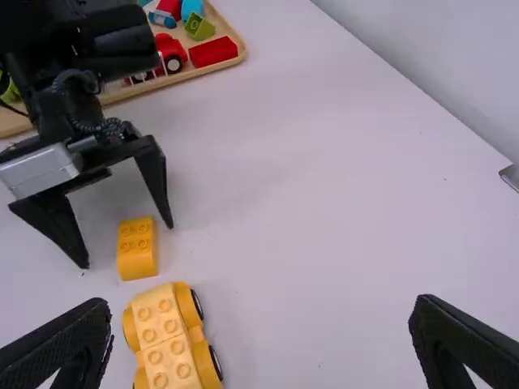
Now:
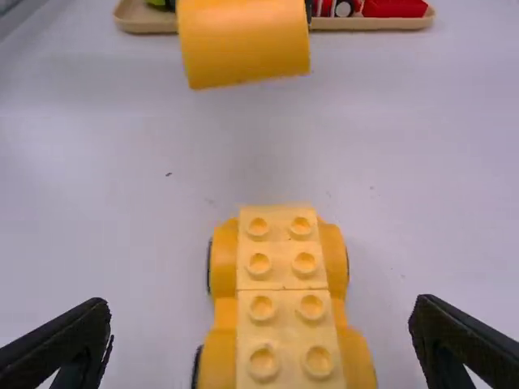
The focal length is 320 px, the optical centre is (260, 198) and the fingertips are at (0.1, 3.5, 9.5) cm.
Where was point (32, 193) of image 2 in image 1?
out of view
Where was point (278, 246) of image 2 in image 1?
[155, 321]
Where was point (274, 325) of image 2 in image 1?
[161, 362]
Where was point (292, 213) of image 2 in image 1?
[157, 298]
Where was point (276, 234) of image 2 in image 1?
[152, 314]
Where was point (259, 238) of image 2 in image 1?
[144, 319]
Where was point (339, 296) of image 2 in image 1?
[196, 324]
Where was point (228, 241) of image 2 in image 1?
[130, 323]
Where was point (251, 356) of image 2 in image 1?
[154, 381]
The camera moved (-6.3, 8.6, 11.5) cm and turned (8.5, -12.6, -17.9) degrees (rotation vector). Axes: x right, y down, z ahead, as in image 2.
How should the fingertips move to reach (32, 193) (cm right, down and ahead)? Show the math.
In image 1: out of view, so can't triangulate
Estimated depth ≈ 19.2 cm
Right of the camera ≈ -13.9 cm
Down from the camera ≈ -0.3 cm
Offset = (right, down, depth) - fingertips = (-13.9, -0.3, 19.2) - (0.1, 3.5, 9.5) = (-14.0, -3.8, 9.7) cm
Between the fingers? no
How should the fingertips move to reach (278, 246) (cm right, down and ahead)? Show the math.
In image 1: (155, 321)
Lens distortion: small
With the camera's turn undone = (155, 321) rotated by (-8.5, 12.6, 17.9) degrees = (184, 340)
Parallax in x = 184 - 278 = -94 px
Pixels from centre = 184 - 260 = -76 px
Depth = (focal length × move right - pixels from centre × move ahead) / parallax = (320 × (-6.3) - (-76) × 11.5) / (-94) = (-2016 - (-874)) / (-94) = -1142 / (-94) = 12.1 cm
Right of the camera = (x - centre x) × depth / focal length = (278 - 260) × 12.1 / 320 = 0.7 cm
Down from the camera = (y - centre y) × depth / focal length = (246 - 198) × 12.1 / 320 = 1.8 cm
Offset = (right, down, depth) - fingertips = (0.7, 1.8, 12.1) - (0.1, 3.5, 9.5) = (0.6, -1.7, 2.6) cm
Between the fingers? no
